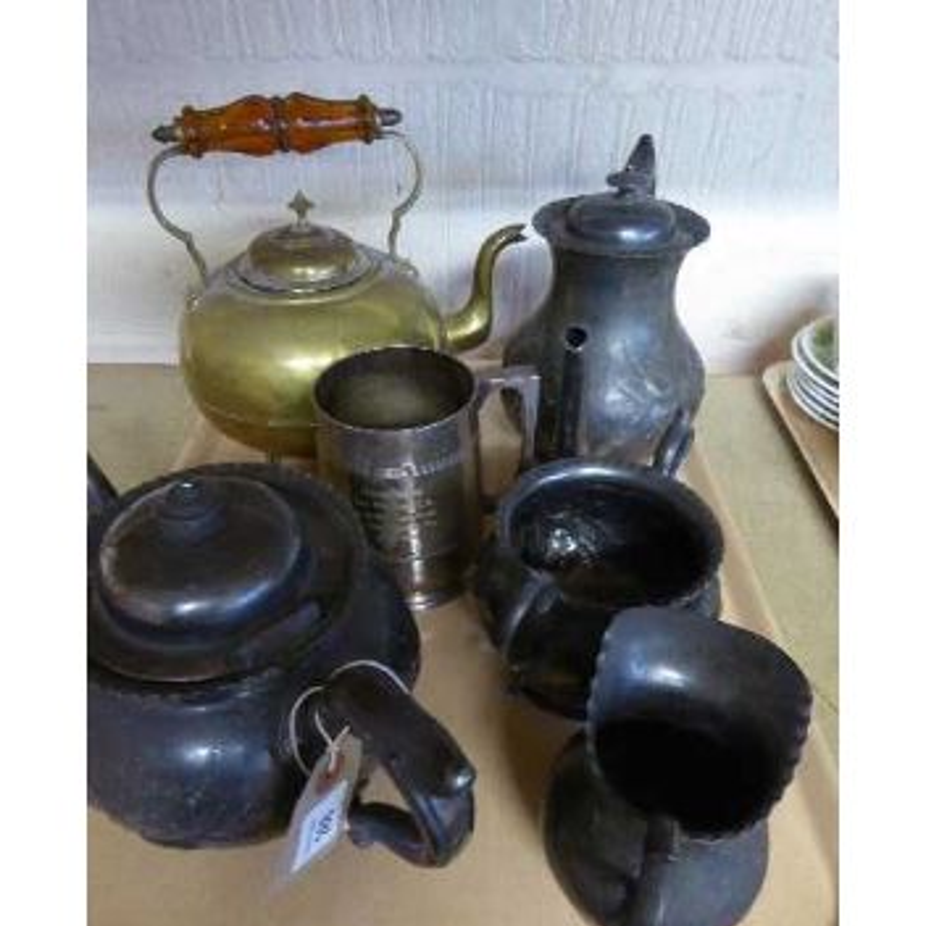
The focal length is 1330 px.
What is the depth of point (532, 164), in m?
1.011
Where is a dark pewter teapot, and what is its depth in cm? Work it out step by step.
Position in the image: (251, 664)
Opposite edges: (88, 474), (424, 864)
Size in the image = √((424 - 88)² + (864 - 474)²) = 515 px
Physical size ≈ 24.6 cm
Depth = focal length × physical size / size in the image = 1330 × 24.6 / 515 = 63.5 cm
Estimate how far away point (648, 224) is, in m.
0.831
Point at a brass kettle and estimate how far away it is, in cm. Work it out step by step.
Position in the image: (303, 277)
Opposite edges: (298, 456), (306, 96)
Size in the image = √((306 - 298)² + (456 - 96)²) = 360 px
Physical size ≈ 23.1 cm
Depth = focal length × physical size / size in the image = 1330 × 23.1 / 360 = 85.3 cm
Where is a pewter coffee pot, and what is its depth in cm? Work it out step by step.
Position in the image: (614, 316)
Opposite edges: (601, 456), (645, 135)
Size in the image = √((645 - 601)² + (456 - 135)²) = 324 px
Physical size ≈ 21.1 cm
Depth = focal length × physical size / size in the image = 1330 × 21.1 / 324 = 86.6 cm
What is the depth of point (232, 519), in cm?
65.6
